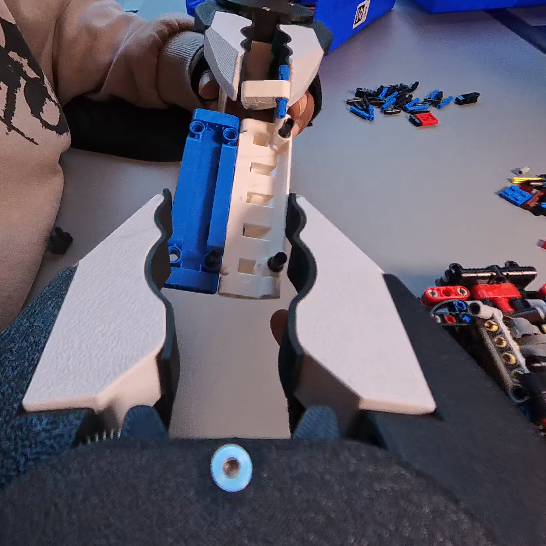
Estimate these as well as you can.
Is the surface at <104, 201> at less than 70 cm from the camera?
Yes

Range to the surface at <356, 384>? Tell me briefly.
It's roughly 7.0 cm from the lens.

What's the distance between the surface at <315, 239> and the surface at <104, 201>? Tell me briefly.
About 24.1 cm, straight-line.

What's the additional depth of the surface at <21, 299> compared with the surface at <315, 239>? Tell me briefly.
It's 11.1 cm deeper.

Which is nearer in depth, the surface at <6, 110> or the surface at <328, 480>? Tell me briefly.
Looks like the surface at <328, 480>.

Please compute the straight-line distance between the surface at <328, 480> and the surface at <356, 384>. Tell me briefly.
About 2.0 cm apart.

